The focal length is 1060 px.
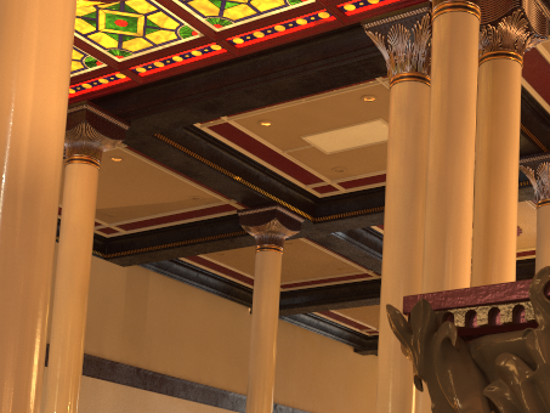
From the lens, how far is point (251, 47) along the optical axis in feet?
35.3

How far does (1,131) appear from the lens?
4.41 metres

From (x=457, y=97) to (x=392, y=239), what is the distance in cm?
143

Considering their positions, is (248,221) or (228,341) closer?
(248,221)

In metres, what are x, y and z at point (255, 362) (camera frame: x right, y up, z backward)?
(-0.23, -2.01, -13.66)

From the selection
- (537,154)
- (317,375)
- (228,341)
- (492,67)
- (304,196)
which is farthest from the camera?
(317,375)

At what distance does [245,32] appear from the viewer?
10.4 m

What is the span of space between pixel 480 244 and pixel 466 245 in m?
0.76

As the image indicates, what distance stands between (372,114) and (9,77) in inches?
313

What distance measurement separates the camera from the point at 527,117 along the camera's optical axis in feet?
38.2

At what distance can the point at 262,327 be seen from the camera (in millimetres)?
13794

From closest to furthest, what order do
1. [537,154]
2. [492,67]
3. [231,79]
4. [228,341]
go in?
[492,67] < [231,79] < [537,154] < [228,341]

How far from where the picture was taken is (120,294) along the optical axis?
56.3 ft

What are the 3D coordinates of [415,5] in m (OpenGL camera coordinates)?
(1.16, 1.64, -9.30)

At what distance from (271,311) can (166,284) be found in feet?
15.2

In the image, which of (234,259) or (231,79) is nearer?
(231,79)

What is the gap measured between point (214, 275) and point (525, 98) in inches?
327

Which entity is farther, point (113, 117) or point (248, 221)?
point (248, 221)

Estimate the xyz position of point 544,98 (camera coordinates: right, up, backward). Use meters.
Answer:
(2.84, 1.11, -11.49)

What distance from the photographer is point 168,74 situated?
1135cm

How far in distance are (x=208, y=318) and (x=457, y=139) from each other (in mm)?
11543

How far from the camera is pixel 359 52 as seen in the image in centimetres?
1025

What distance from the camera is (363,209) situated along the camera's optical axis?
14349 millimetres
